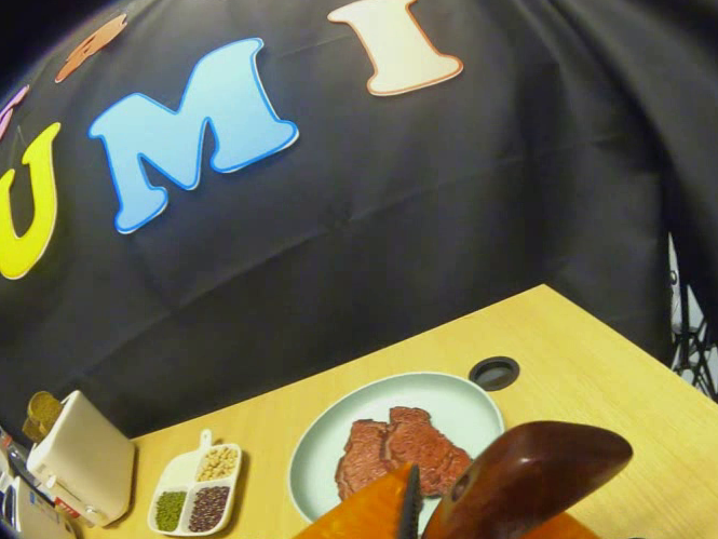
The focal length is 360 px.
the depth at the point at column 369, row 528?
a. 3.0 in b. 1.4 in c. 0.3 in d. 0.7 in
a. 3.0 in

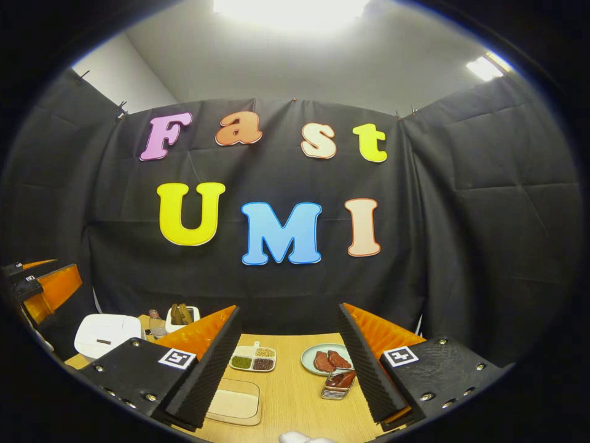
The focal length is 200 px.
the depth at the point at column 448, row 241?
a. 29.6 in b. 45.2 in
a. 29.6 in

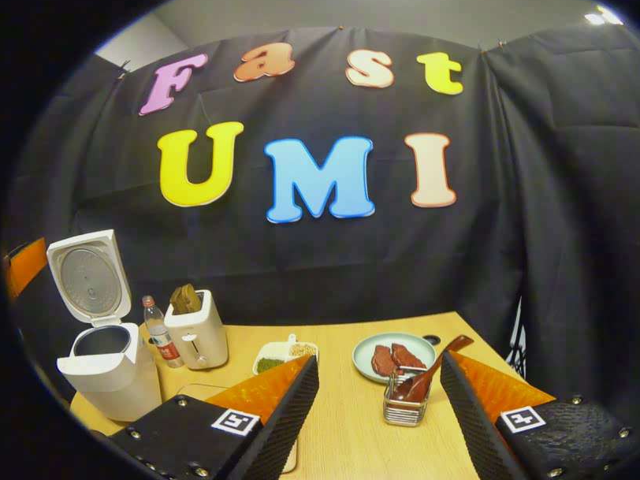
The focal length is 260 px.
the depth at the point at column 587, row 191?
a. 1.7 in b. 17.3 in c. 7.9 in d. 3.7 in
b. 17.3 in

